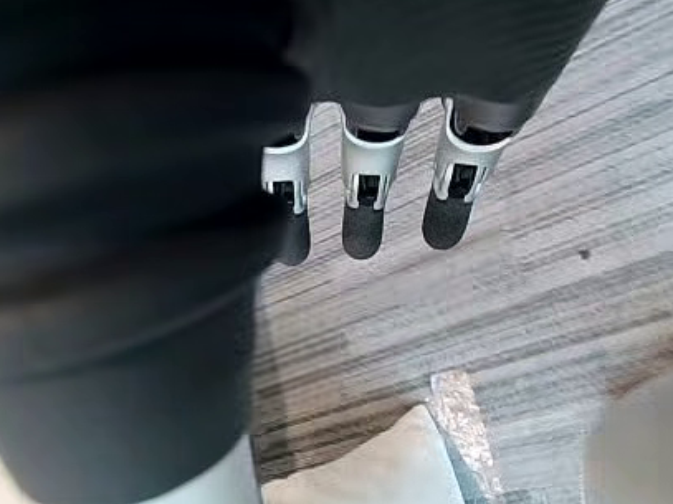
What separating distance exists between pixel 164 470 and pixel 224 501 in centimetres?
1.2

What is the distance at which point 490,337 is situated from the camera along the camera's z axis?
24.28 inches

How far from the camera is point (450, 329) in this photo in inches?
25.23

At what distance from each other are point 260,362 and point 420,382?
0.838 feet

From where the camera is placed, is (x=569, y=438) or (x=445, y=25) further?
(x=569, y=438)

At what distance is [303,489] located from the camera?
0.451 metres

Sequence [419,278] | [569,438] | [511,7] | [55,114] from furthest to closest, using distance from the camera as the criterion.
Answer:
[419,278] → [569,438] → [511,7] → [55,114]

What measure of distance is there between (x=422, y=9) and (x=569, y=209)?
60.2cm

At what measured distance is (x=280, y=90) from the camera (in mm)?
60

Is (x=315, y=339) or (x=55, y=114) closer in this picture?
(x=55, y=114)

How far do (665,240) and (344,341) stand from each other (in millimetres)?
402

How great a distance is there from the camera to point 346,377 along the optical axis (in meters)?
0.691

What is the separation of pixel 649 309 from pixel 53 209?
2.056 ft

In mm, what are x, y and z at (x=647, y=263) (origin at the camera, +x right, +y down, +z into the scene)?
(343, 14, 561)

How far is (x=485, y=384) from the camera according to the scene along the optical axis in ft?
1.994

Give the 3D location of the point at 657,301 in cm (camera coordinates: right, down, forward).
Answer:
(34.8, 5.5, 54.8)

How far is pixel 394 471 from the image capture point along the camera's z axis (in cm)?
50.3

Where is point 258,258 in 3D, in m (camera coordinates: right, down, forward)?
(-0.010, 0.001, 0.065)

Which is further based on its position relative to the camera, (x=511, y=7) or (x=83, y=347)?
(x=511, y=7)

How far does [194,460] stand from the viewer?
0.062 m

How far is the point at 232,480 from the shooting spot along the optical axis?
0.068 metres

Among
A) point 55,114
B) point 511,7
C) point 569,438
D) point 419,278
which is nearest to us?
point 55,114

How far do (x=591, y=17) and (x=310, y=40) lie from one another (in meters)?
0.046
